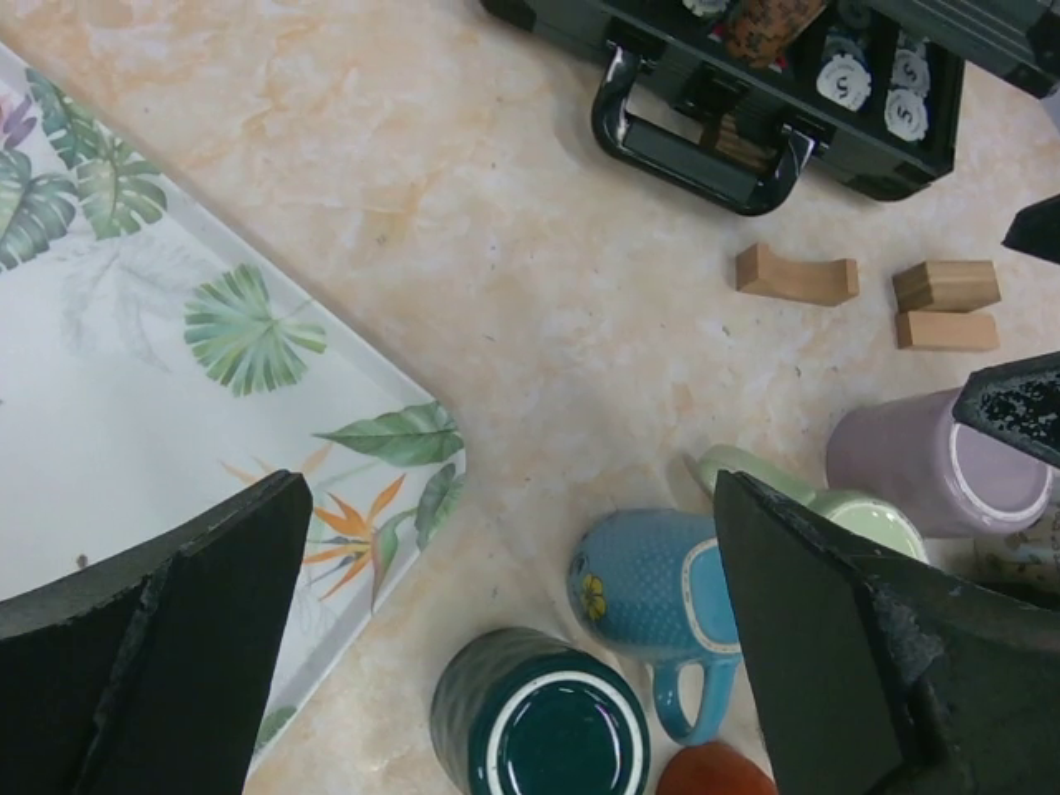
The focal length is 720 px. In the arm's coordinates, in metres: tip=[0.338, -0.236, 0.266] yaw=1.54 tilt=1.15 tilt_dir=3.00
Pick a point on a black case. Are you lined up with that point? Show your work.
Black case: pixel (640, 37)
Spot straight below the gripper: (396, 552)
Gap right in the picture: about 0.126 m
Gap up in the picture: about 0.300 m
Picture right, in the arm's axes = (cos(yaw), sin(yaw)) = (cos(1.54), sin(1.54)) = (0.031, 1.000)
Picture up, in the arm's axes = (-sin(yaw), cos(yaw)) = (-1.000, 0.031)
Move = gap right * picture right + gap up * picture up = 0.126 * (0.031, 1.000) + 0.300 * (-1.000, 0.031) = (-0.296, 0.135) m
Goal = tip + move = (0.338, -0.236) + (-0.296, 0.135) = (0.042, -0.101) m
Distance to move = sqrt((-0.296)^2 + 0.135^2) = 0.325 m
Lined up (within 0.02 m)? 0.325 >= 0.02, so no
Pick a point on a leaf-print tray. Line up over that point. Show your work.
Leaf-print tray: pixel (70, 365)
Spot straight below the gripper: (396, 552)
Gap right in the picture: about -0.165 m
Gap up in the picture: about 0.087 m
Picture right, in the arm's axes = (cos(yaw), sin(yaw)) = (cos(1.54), sin(1.54)) = (0.031, 1.000)
Picture up, in the arm's axes = (-sin(yaw), cos(yaw)) = (-1.000, 0.031)
Move = gap right * picture right + gap up * picture up = -0.165 * (0.031, 1.000) + 0.087 * (-1.000, 0.031) = (-0.092, -0.162) m
Goal = tip + move = (0.338, -0.236) + (-0.092, -0.162) = (0.246, -0.398) m
Distance to move = sqrt((-0.092)^2 + (-0.162)^2) = 0.186 m
Lined up before the move (within 0.02 m)? 0.186 >= 0.02, so no
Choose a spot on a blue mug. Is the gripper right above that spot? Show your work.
Blue mug: pixel (650, 597)
Spot straight below the gripper: (396, 552)
Gap right in the picture: about 0.112 m
Gap up in the picture: about -0.023 m
Picture right, in the arm's axes = (cos(yaw), sin(yaw)) = (cos(1.54), sin(1.54)) = (0.031, 1.000)
Picture up, in the arm's axes = (-sin(yaw), cos(yaw)) = (-1.000, 0.031)
Move = gap right * picture right + gap up * picture up = 0.112 * (0.031, 1.000) + (-0.023) * (-1.000, 0.031) = (0.026, 0.111) m
Goal = tip + move = (0.338, -0.236) + (0.026, 0.111) = (0.364, -0.125) m
Distance to move = sqrt(0.026^2 + 0.111^2) = 0.114 m
Lined up (within 0.02 m)? 0.114 >= 0.02, so no
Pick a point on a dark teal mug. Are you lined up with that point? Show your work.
Dark teal mug: pixel (539, 729)
Spot straight below the gripper: (396, 552)
Gap right in the picture: about 0.056 m
Gap up in the picture: about -0.076 m
Picture right, in the arm's axes = (cos(yaw), sin(yaw)) = (cos(1.54), sin(1.54)) = (0.031, 1.000)
Picture up, in the arm's axes = (-sin(yaw), cos(yaw)) = (-1.000, 0.031)
Move = gap right * picture right + gap up * picture up = 0.056 * (0.031, 1.000) + (-0.076) * (-1.000, 0.031) = (0.078, 0.054) m
Goal = tip + move = (0.338, -0.236) + (0.078, 0.054) = (0.416, -0.182) m
Distance to move = sqrt(0.078^2 + 0.054^2) = 0.095 m
Lined up (within 0.02 m)? 0.095 >= 0.02, so no
